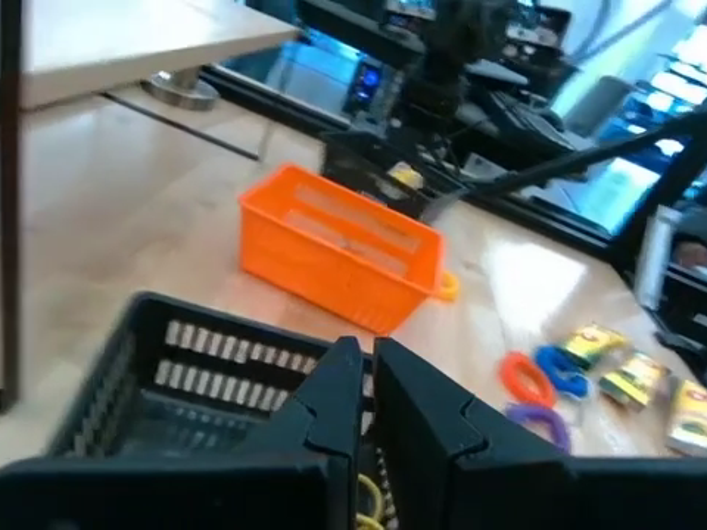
Can you estimate how far point (153, 196) is from point (398, 198) (cm)?
Roughly 25.6 centimeters.
Please report the distance between the lens and point (398, 198). Measure in cm.
The depth is 53.1 centimeters.
Now determine: point (121, 331) or point (343, 349), which is farther from the camera?
My answer is point (121, 331).
